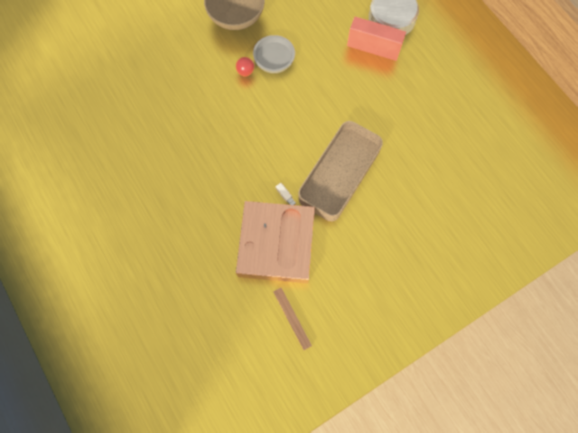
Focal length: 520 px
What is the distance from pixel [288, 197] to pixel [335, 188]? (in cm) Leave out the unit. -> 7.9
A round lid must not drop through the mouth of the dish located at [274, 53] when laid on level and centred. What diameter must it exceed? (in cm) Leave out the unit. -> 6.6
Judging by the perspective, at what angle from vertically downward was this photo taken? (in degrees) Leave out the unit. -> 17
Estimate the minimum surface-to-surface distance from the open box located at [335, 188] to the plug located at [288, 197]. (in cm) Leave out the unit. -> 0.7
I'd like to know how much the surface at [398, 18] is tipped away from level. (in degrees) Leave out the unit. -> 0
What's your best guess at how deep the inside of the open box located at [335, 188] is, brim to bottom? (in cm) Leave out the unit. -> 2.5
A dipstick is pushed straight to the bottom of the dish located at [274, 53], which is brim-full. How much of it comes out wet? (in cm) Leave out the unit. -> 1.0
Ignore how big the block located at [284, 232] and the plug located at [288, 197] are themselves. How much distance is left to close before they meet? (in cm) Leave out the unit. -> 0.6
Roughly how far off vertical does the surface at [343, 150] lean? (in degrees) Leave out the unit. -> 90
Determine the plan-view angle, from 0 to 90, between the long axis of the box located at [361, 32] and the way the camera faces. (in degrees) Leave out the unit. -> 70
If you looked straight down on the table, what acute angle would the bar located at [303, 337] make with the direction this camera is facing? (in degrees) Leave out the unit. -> 27
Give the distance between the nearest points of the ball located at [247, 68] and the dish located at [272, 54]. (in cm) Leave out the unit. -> 0.5
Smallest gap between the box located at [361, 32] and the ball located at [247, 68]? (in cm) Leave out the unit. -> 17.1
